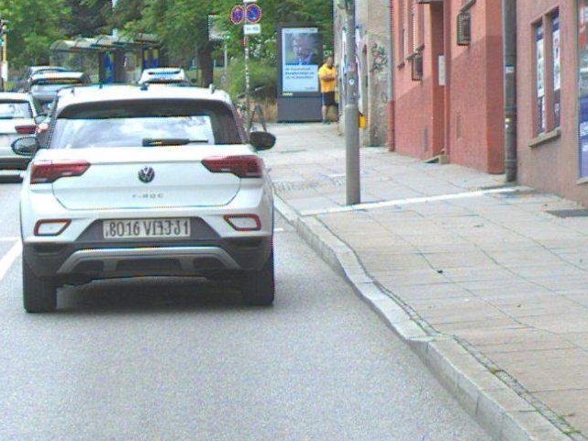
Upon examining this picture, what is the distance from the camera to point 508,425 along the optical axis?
45.5 ft

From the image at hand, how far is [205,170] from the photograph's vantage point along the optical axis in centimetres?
2085

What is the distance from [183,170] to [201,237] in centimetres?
45

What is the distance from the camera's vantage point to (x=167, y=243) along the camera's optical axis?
2088 cm

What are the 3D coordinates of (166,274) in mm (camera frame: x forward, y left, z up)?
(20936, 848, -358)

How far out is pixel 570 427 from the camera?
43.5 feet

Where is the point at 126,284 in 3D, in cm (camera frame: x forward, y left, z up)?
(2101, 112, -43)

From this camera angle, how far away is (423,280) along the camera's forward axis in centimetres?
2363

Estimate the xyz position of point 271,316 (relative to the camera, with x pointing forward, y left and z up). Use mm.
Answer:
(21550, 150, -654)

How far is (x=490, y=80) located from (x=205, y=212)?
22059 millimetres

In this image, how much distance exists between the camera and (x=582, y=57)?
112 feet

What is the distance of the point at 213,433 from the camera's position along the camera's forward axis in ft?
48.0

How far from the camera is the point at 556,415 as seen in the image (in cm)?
1365

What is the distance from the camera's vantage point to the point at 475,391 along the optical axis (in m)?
15.4
